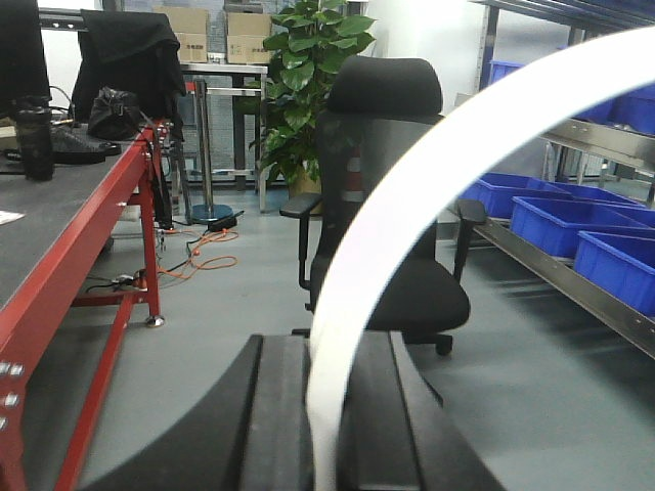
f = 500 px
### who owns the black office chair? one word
unknown

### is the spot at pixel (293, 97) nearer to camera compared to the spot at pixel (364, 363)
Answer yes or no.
no

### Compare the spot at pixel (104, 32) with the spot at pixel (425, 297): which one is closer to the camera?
the spot at pixel (425, 297)

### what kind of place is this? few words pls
indoor workshop or warehouse area

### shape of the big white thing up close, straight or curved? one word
curved

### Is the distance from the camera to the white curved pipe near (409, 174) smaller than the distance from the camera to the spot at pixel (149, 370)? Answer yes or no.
yes

